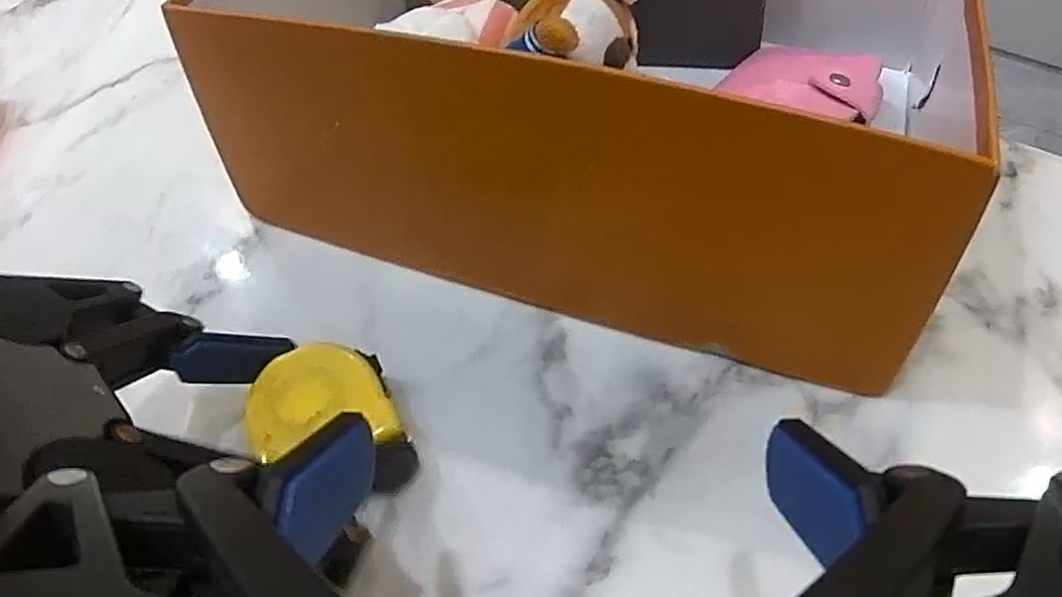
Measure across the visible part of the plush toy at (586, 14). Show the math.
Real size ≈ 4.7 cm
Endpoints: (526, 4), (635, 23)
Size in the image = √((635 - 526)² + (23 - 4)²) = 111 px
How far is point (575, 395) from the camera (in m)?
0.274
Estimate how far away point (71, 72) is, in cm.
44.6
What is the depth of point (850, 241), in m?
0.216
